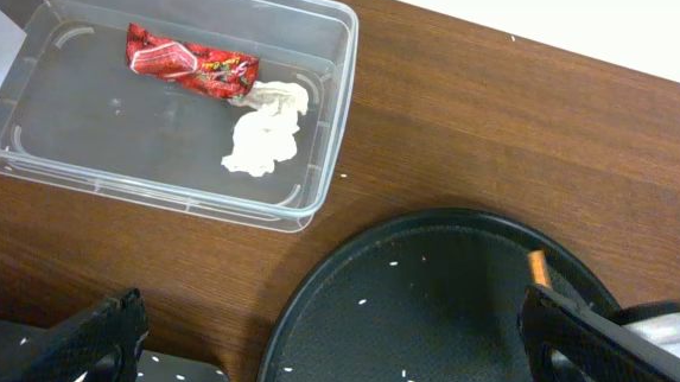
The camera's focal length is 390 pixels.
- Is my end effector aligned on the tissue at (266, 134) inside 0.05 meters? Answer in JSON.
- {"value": false}
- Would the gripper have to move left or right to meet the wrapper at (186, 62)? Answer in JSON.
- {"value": "left"}
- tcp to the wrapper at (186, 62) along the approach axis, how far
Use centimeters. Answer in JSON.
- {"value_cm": 31.9}
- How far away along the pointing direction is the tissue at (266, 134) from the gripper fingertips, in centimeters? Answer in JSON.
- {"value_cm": 27.0}
